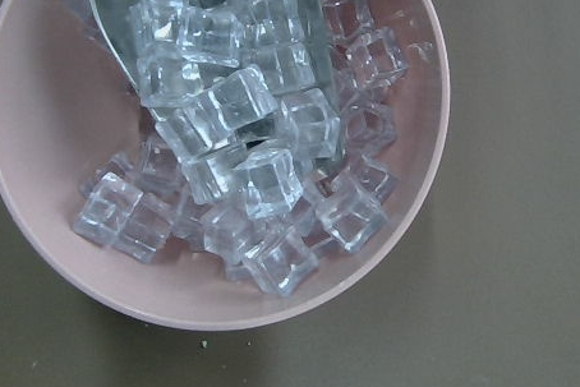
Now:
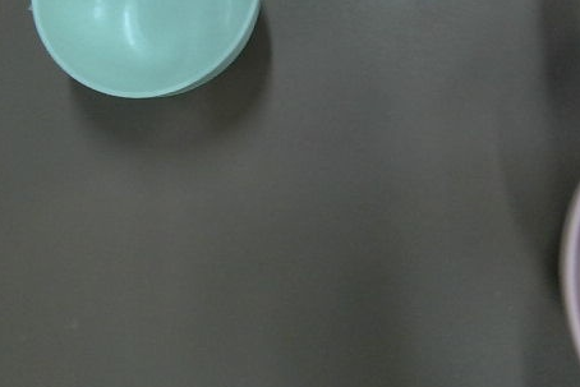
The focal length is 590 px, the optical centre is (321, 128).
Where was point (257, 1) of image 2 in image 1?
out of view
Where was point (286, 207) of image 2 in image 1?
out of view
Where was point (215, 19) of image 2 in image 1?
out of view
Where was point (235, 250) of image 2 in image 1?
out of view
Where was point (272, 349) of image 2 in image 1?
out of view
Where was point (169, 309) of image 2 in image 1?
out of view
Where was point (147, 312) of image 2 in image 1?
out of view
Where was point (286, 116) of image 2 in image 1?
out of view
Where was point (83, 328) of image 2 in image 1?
out of view
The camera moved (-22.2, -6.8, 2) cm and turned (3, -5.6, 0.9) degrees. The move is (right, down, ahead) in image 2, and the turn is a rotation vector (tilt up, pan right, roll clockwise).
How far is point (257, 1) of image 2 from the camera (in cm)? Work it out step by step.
In image 1: out of view, so can't triangulate
Depth by eye ≈ 32.2 cm
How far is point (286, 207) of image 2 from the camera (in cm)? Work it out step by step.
In image 1: out of view, so can't triangulate
Depth by eye ≈ 36.3 cm
